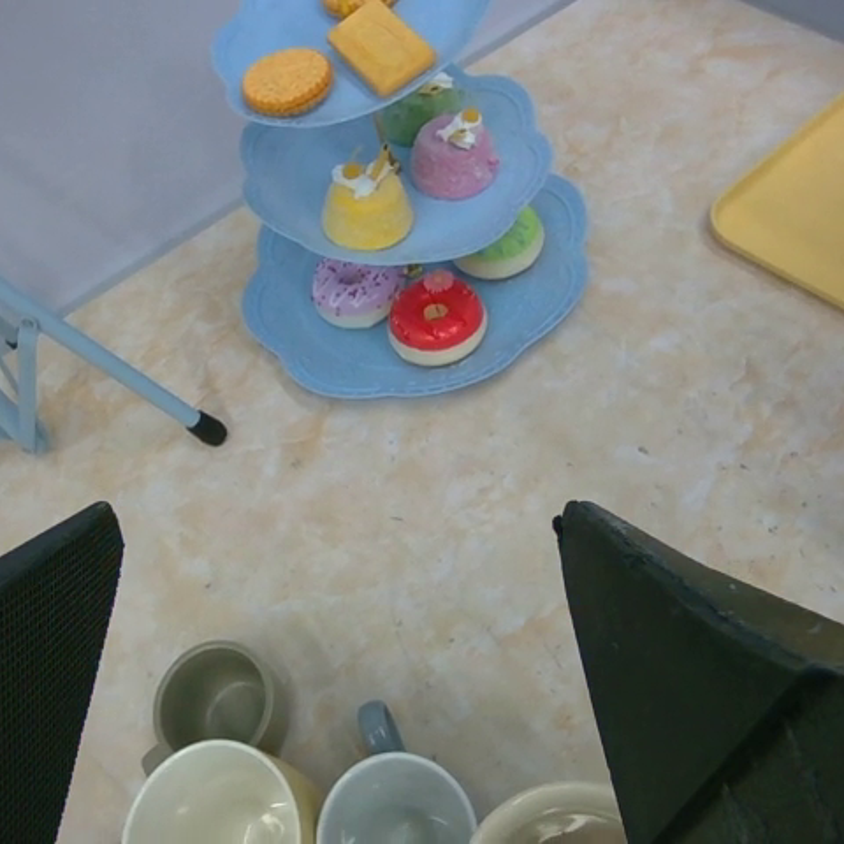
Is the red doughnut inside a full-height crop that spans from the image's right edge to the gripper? yes
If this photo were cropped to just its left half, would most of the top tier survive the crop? yes
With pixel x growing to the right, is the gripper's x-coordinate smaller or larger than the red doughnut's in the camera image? smaller
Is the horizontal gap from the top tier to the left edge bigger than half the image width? no
